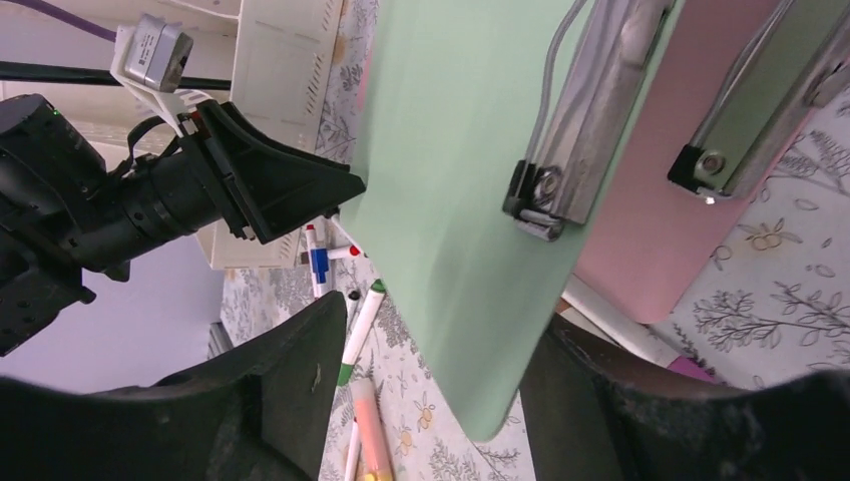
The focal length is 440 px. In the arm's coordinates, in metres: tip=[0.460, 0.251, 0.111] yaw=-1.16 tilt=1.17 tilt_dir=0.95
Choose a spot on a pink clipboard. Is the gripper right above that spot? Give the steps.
Pink clipboard: at (657, 234)
Going straight down, the gripper lands at: (587, 287)
Gap right in the picture ≈ 0.032 m
Gap up in the picture ≈ 0.024 m
Picture right, in the arm's axes = (cos(yaw), sin(yaw)) = (cos(-1.16), sin(-1.16)) = (0.399, -0.917)
Picture up, in the arm's axes = (-sin(yaw), cos(yaw)) = (0.917, 0.399)
Move = gap right × picture right + gap up × picture up = 0.032 × (0.399, -0.917) + 0.024 × (0.917, 0.399) = (0.035, -0.020) m
Target = tip + move = (0.460, 0.251) + (0.035, -0.020) = (0.495, 0.231) m
Distance to move = √(0.035² + (-0.020)²) = 0.040 m
Lined up (within 0.02 m)? 0.040 ≥ 0.02, so no
